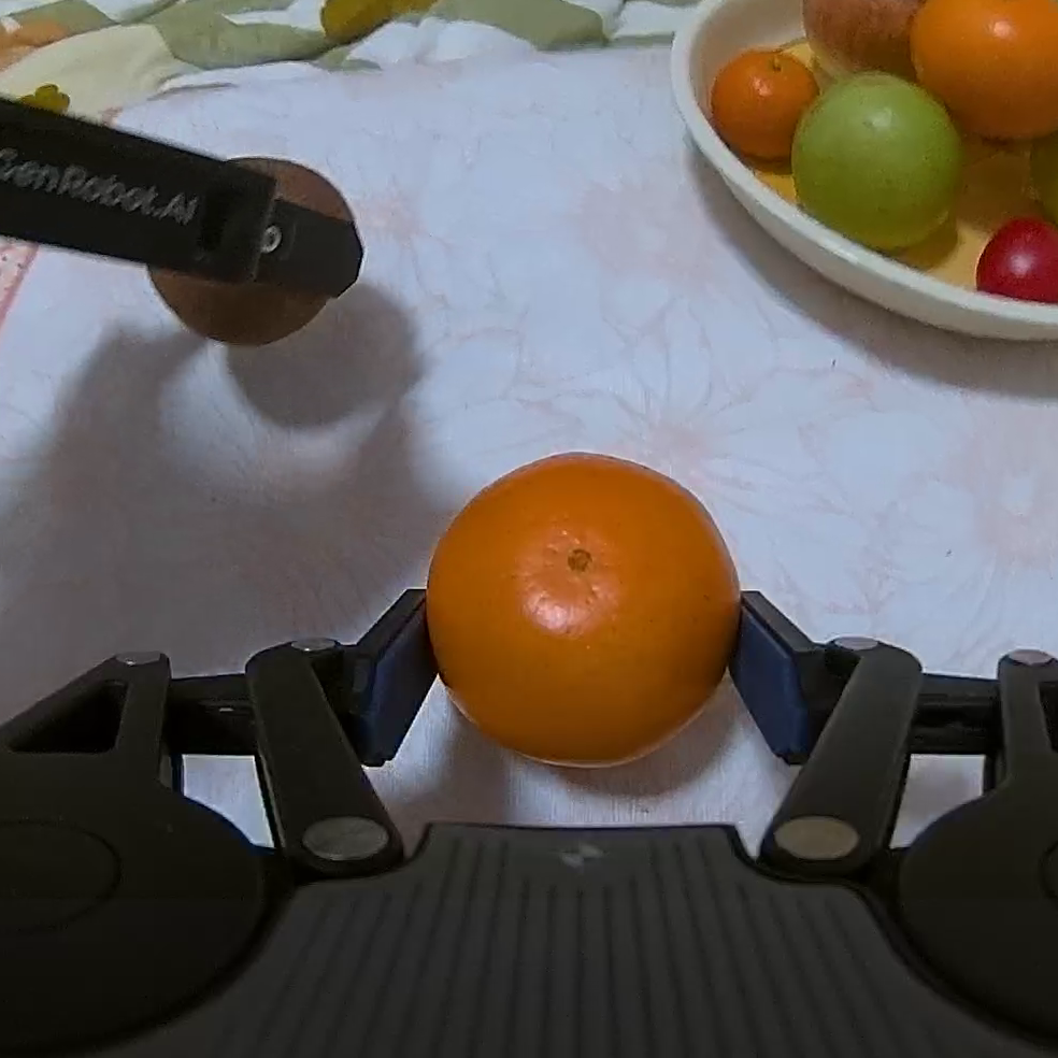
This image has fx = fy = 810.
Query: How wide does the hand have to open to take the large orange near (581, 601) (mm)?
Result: 49 millimetres.
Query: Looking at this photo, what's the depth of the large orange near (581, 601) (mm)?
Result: 115 millimetres.
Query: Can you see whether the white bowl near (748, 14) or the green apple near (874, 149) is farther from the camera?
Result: The white bowl.
